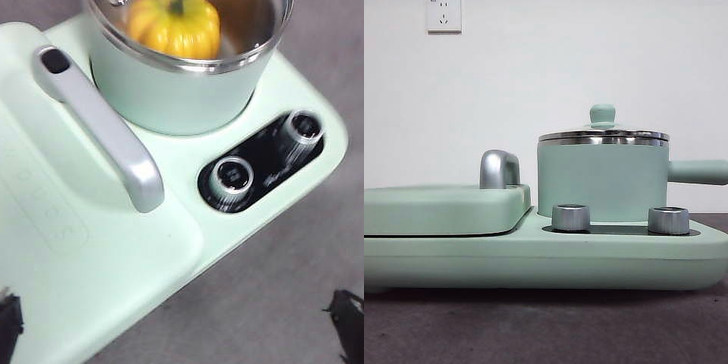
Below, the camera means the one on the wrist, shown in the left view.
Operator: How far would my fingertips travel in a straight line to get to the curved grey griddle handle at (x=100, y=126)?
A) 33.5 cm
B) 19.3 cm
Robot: B)
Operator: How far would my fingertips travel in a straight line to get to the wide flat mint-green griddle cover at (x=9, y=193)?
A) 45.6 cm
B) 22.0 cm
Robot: B)
